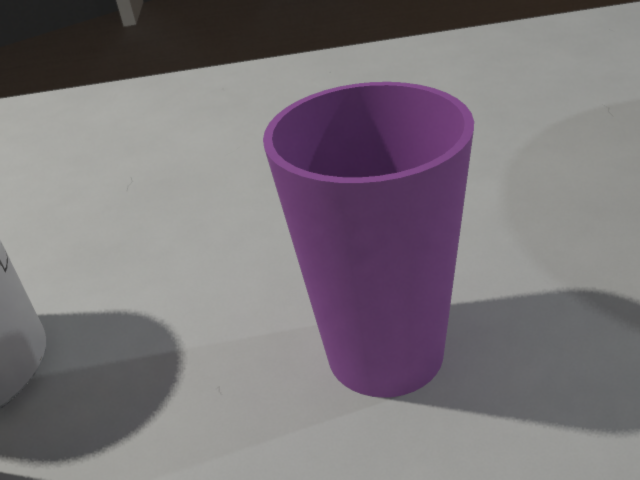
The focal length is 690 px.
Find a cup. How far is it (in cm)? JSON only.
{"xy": [375, 224], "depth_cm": 20.6}
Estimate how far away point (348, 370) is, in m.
0.262
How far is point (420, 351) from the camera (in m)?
0.252
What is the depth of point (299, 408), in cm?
26.6
